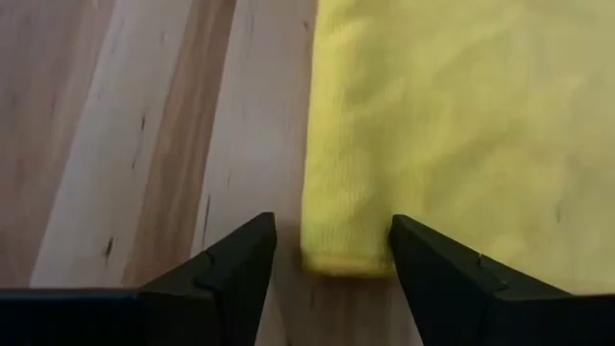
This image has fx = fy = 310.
The camera's distance to the point at x=426, y=244 comes out to 7.9 cm.
The camera's distance to the point at x=467, y=217 comes out to 13.1 cm.
The camera's distance to the point at x=233, y=206 comes out to 11.3 cm.
The camera's distance to the point at x=183, y=129 comes out to 11.5 cm.
